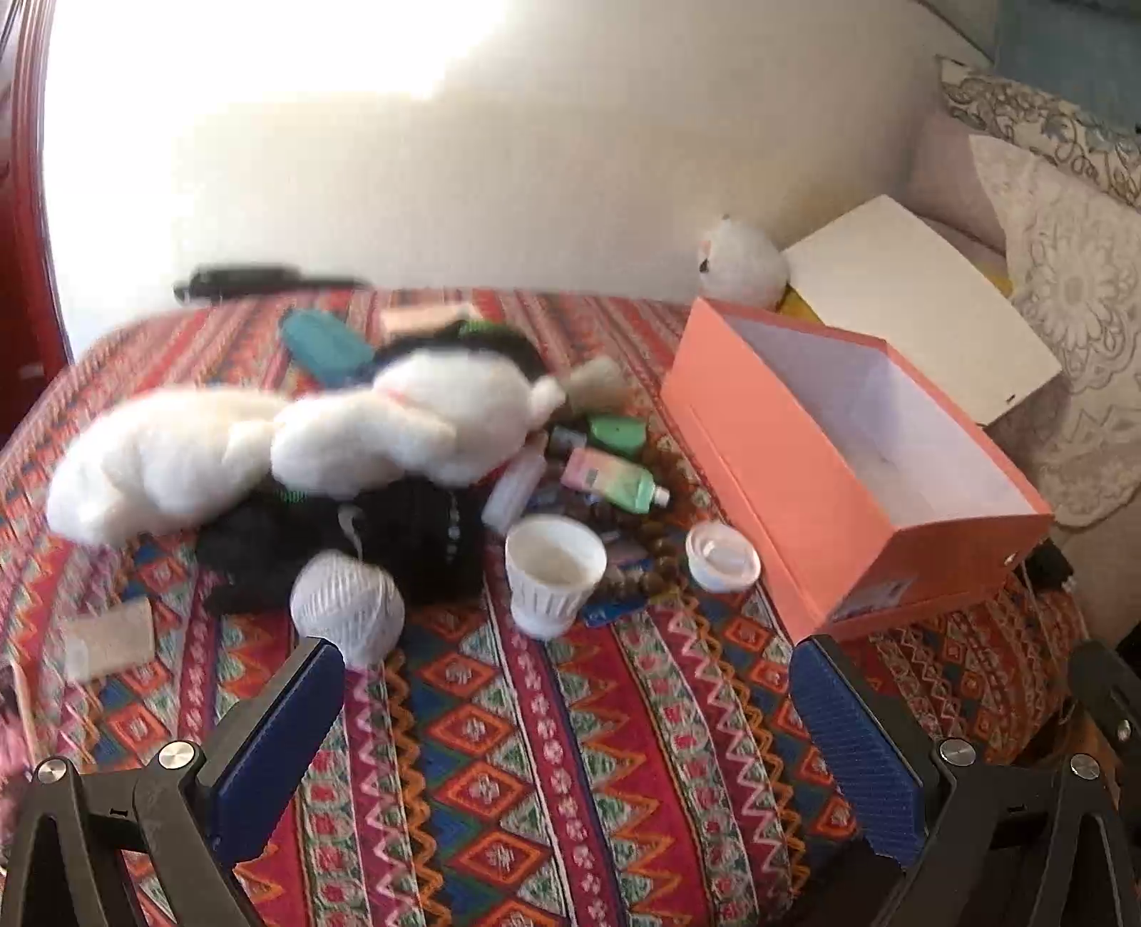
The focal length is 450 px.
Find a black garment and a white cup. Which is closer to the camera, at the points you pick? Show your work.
Black garment: at (421, 533), depth ≈ 32.8 cm
White cup: at (556, 561), depth ≈ 28.3 cm
Compare the depths: 28.3 < 32.8
Answer: white cup
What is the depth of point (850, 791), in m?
0.058
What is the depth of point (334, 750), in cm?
20.9
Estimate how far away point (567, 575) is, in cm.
28.2
